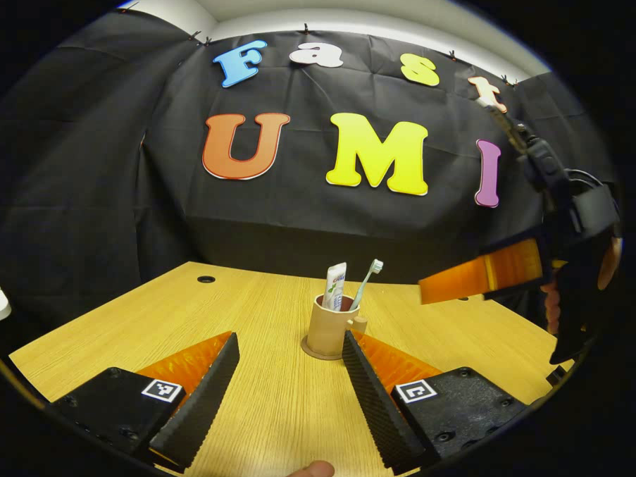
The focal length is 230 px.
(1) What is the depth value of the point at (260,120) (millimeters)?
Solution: The camera is 659 millimetres from the point at (260,120).
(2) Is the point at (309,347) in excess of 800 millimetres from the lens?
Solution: nope
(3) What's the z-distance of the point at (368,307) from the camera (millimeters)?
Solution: 527 millimetres or so.
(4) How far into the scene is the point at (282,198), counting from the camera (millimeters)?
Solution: It's roughly 680 millimetres from the lens.
